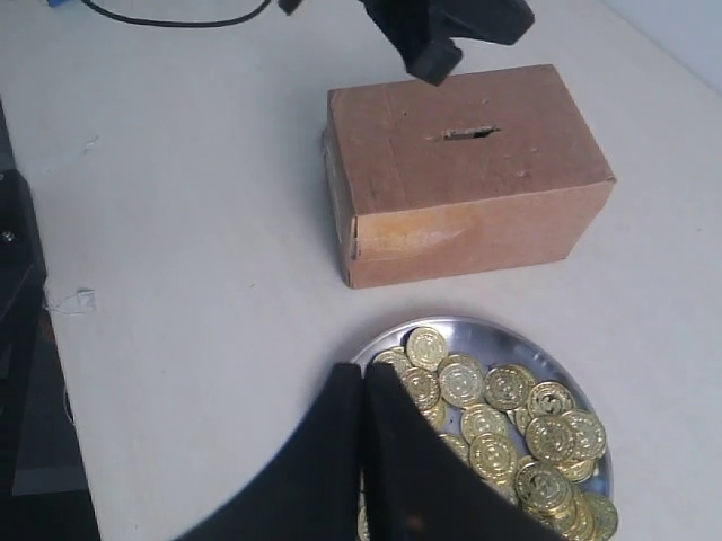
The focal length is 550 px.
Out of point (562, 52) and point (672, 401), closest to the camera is point (672, 401).
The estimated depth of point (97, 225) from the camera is 50.9 cm.
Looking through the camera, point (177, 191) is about 53.2 cm away.
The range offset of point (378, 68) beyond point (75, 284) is 15.5 cm.
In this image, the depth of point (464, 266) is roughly 47.0 cm.
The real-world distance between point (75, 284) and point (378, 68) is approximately 38.4 cm.
